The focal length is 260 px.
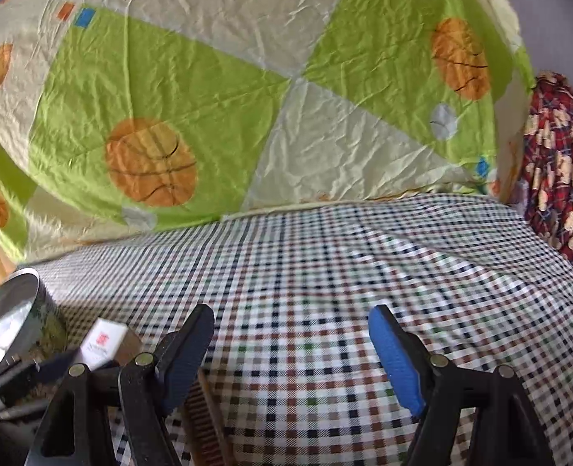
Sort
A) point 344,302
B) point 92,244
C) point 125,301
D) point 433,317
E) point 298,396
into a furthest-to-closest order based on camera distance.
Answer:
point 92,244 > point 125,301 > point 344,302 > point 433,317 > point 298,396

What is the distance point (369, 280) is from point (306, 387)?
130 millimetres

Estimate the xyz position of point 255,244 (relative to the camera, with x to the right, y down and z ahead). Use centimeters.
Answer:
(-4.2, 1.5, 33.9)

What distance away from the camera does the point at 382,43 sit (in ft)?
0.934

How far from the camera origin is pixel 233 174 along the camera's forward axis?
367mm

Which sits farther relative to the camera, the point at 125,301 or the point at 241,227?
the point at 241,227

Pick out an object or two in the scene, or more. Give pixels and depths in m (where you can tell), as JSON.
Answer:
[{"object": "comb", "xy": [209, 428], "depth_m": 0.116}, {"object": "box", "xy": [103, 342], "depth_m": 0.150}, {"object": "tin", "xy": [18, 315]}]

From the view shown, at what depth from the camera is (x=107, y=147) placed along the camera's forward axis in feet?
1.029

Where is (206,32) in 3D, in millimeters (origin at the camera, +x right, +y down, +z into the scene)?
(-113, -280, 261)

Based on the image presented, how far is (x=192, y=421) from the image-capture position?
118 mm

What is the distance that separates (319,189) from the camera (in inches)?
15.55

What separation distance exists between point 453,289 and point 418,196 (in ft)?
0.721

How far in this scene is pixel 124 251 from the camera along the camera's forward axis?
0.374 m

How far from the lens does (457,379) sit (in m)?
0.056

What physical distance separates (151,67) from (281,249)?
12.76 inches

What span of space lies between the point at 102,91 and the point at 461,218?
571mm

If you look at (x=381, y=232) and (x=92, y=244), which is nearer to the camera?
(x=381, y=232)

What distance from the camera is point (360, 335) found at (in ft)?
0.608
